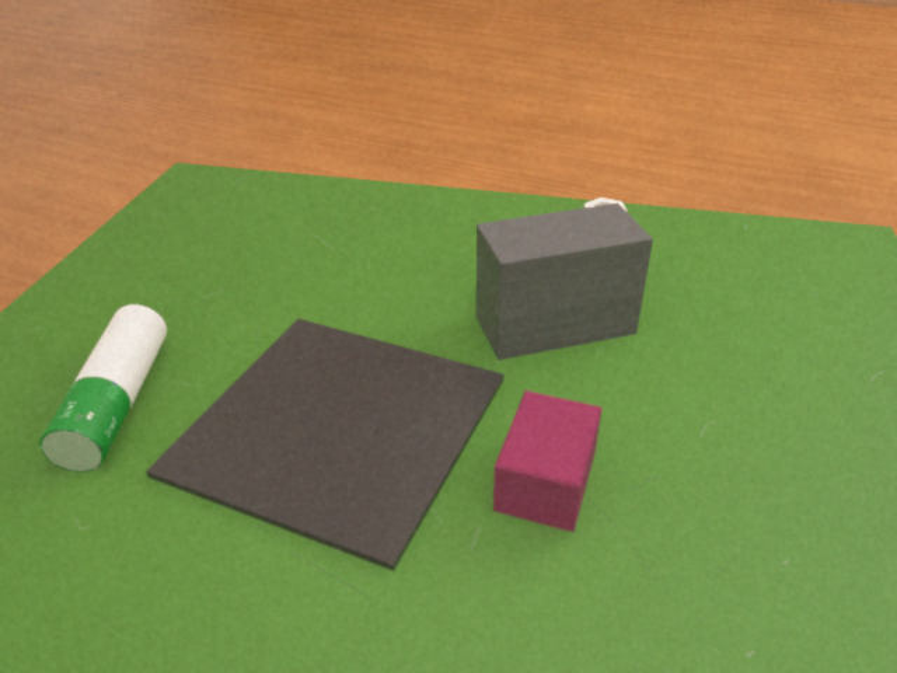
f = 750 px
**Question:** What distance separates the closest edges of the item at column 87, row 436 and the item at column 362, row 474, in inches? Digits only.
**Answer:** 0.6

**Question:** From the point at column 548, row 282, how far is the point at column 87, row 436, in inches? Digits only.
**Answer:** 6.7

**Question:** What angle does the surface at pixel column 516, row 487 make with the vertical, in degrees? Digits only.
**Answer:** 0

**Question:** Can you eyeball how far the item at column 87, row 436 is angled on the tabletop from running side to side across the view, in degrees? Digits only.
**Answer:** 90

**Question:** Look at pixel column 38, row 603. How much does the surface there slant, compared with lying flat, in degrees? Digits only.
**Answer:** 0

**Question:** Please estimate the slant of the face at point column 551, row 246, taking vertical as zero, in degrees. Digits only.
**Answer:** 90

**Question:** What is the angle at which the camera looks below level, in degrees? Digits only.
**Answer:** 38

